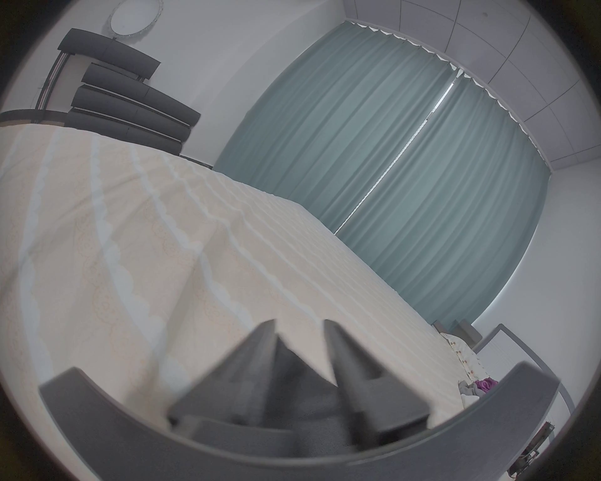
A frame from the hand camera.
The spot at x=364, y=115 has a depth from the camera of 120.1 cm.
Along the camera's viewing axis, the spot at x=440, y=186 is 106.7 cm out.
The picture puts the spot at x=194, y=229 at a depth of 17.8 cm.
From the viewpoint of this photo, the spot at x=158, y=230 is 13.5 cm away.
